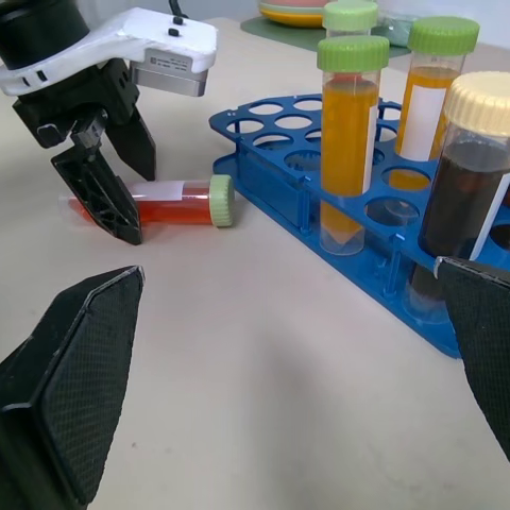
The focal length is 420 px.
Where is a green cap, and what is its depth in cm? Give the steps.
Position in the image: (445, 36)
Edges: (409, 36), (477, 36)
Span in pixels = 477 − 409 = 68 px
True span ≈ 3.7 cm
Depth = focal length × true span / span in pixels = 420 × 3.7 / 68 = 22.9 cm
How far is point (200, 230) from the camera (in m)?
0.292
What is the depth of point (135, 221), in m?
0.271
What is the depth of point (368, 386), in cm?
19.2
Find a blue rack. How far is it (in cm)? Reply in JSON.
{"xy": [272, 167], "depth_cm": 26.9}
